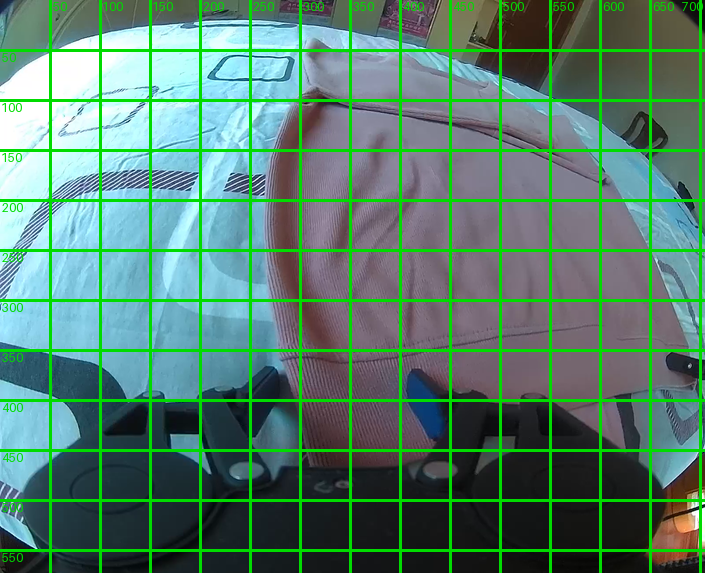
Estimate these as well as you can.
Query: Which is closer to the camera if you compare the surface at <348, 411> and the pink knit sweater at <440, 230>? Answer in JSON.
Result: {"estimate": "surface at <348, 411>"}
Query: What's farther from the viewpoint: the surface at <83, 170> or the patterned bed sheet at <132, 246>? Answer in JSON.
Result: {"estimate": "surface at <83, 170>"}
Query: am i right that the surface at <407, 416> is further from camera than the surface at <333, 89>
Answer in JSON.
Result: {"estimate": false}
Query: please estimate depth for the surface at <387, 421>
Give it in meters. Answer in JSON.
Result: {"estimate_m": 0.148}
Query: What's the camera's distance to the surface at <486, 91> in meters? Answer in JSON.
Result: {"estimate_m": 0.456}
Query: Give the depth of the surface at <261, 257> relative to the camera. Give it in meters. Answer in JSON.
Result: {"estimate_m": 0.188}
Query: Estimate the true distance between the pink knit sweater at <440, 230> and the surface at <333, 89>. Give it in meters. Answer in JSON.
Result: {"estimate_m": 0.226}
